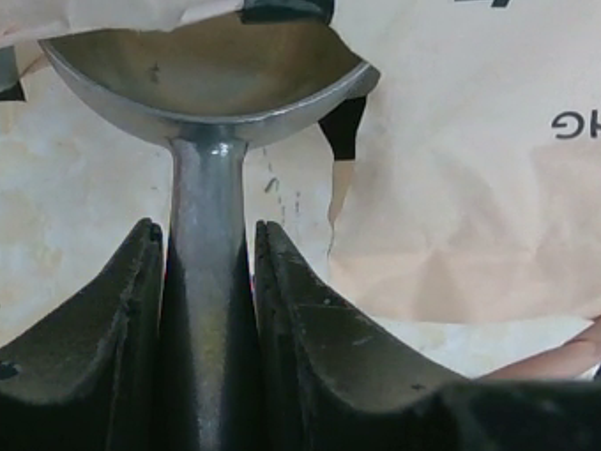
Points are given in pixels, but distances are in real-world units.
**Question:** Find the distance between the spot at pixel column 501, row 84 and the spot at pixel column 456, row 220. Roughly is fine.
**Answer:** 3 cm

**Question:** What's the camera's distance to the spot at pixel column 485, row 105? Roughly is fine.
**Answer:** 15 cm

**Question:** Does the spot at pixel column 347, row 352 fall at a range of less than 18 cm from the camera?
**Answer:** yes

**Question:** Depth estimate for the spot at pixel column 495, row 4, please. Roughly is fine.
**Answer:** 14 cm

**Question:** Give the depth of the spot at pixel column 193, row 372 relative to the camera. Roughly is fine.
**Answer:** 11 cm

